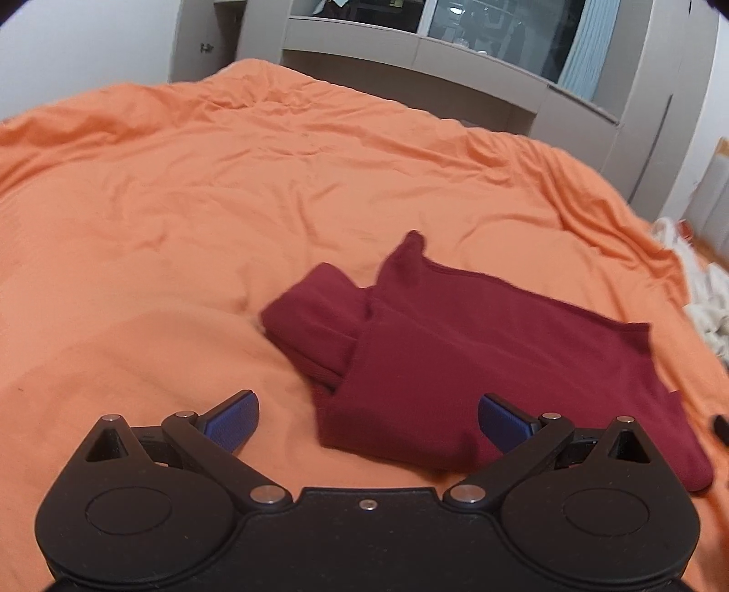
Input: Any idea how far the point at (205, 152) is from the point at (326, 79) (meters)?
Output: approx. 1.55m
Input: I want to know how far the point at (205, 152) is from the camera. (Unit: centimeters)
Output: approx. 53cm
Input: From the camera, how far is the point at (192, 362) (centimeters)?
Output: approx. 15cm
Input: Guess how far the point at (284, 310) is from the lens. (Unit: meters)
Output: approx. 0.20m
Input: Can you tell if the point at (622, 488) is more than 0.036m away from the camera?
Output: yes
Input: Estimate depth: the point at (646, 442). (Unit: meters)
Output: approx. 0.07m
